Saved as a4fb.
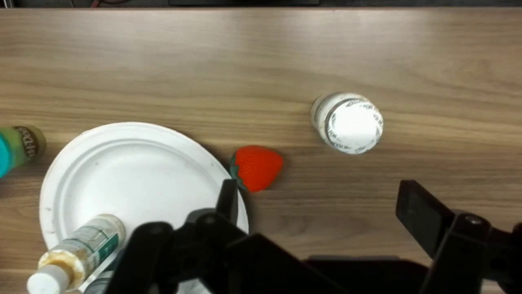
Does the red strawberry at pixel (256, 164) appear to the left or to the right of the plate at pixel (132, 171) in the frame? Right
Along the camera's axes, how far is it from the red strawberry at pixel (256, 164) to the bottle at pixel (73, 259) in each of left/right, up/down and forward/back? Left: 157 millimetres; down: 80 millimetres; back: 10 millimetres
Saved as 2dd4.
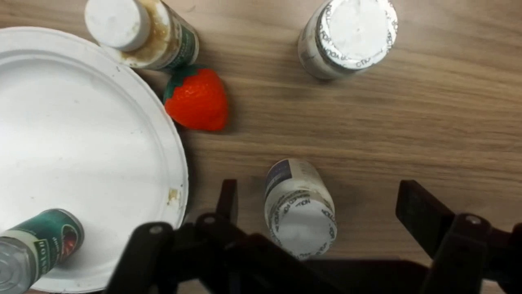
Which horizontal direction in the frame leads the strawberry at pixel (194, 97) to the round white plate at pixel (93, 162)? Left
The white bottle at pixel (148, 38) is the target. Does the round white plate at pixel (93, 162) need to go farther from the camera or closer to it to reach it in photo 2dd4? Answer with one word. Closer
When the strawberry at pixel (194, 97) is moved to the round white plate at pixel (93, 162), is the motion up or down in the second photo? Down
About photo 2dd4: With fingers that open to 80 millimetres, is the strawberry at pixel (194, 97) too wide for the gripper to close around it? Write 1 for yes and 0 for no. 0
